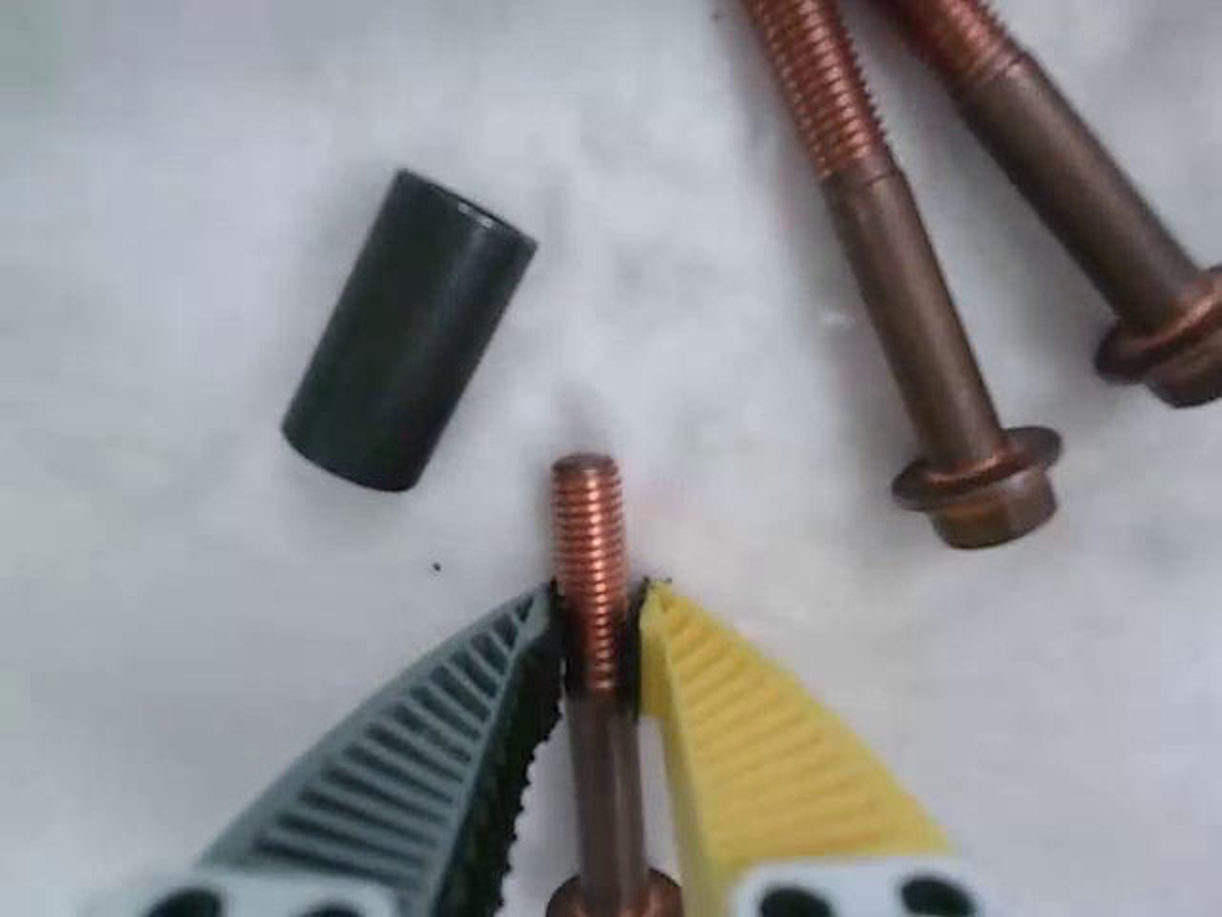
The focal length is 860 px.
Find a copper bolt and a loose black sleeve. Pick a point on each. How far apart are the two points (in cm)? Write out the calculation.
Copper bolt: pixel (589, 526), depth ≈ 11.4 cm
Loose black sleeve: pixel (405, 331), depth ≈ 10.0 cm
Offset across the image ≈ 3.2 cm
Depth offset = 11.4 - 10.0 = 1.4 cm
Total distance = sqrt(offset across the image^2 + depth offset^2) = sqrt(3.2^2 + 1.4^2) = 3.5 cm
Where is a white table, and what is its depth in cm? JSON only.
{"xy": [155, 633], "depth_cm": 12.5}
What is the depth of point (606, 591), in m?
0.115
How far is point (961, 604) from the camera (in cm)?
12.2
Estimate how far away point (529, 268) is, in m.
0.114
